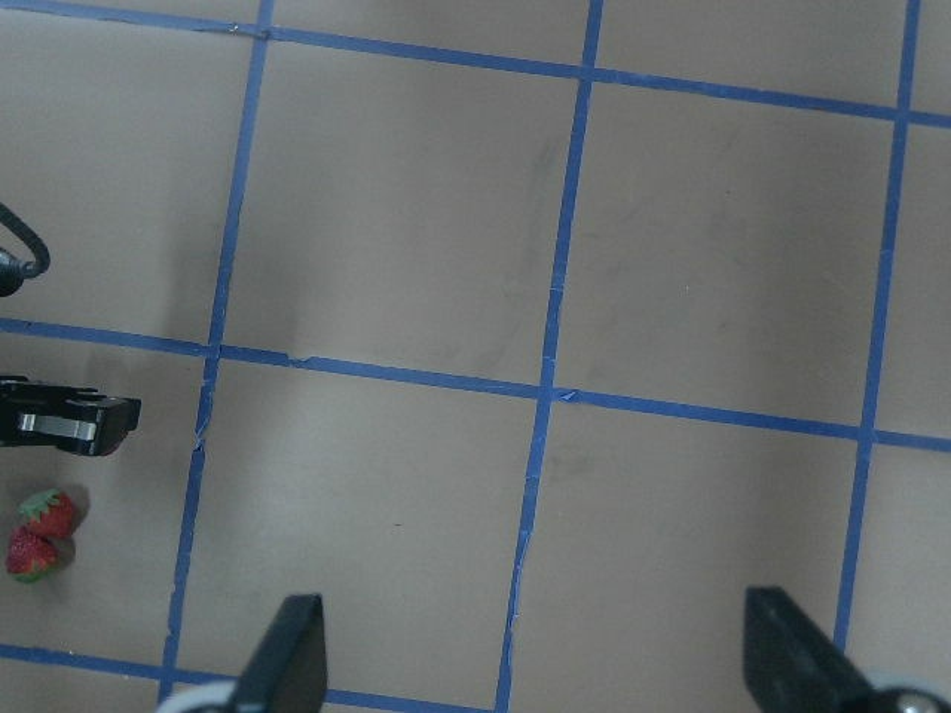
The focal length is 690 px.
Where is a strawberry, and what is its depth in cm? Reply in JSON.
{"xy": [31, 556], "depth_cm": 47.0}
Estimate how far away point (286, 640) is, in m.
0.125
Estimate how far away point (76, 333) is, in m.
0.501
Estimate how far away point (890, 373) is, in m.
0.501
